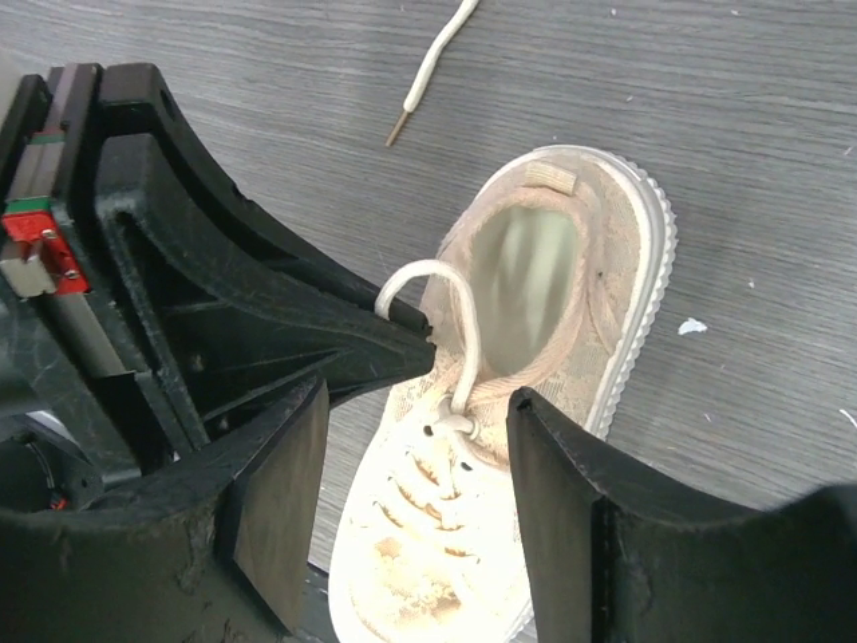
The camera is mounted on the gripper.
Where's the shoe located at (549, 268) relative to the claw, left or right?
Answer: right
Depth of the shoe located at (549, 268) from the viewer? No need to be exact.
Answer: 7 in
